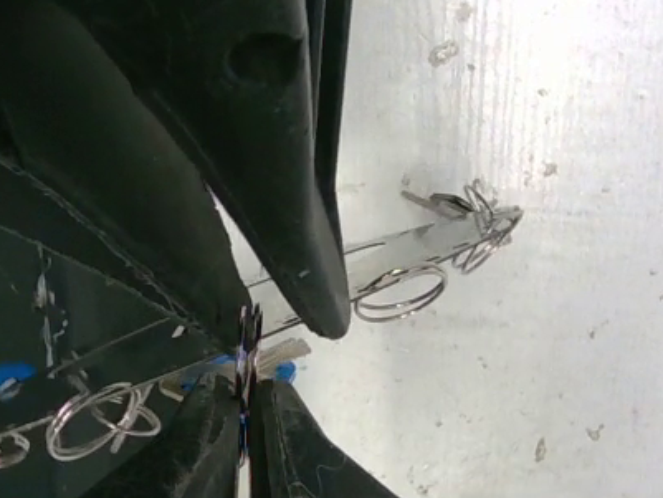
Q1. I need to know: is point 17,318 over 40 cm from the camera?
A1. no

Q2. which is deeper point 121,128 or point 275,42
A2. point 121,128

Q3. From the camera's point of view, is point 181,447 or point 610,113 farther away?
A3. point 610,113

